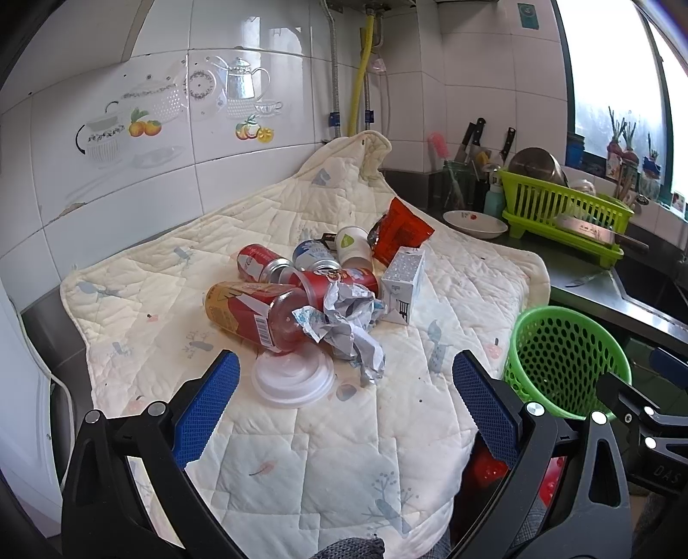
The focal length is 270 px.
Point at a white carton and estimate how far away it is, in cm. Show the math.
Pixel: (402, 283)
Edges: (381, 279), (416, 288)
Size in the image = √((416 - 381)² + (288 - 279)²) = 36 px
Physical size ≈ 4.4 cm
Distance = focal length · physical size / size in the image = 270 · 4.4 / 36 = 33.0 cm
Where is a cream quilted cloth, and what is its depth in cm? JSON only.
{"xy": [300, 451], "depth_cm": 19.7}
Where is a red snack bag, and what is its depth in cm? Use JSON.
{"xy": [397, 229], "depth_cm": 40.2}
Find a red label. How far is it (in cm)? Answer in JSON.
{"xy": [254, 316], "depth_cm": 25.9}
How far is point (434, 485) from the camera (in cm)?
16.2
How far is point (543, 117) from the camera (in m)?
0.61
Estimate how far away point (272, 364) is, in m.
0.27
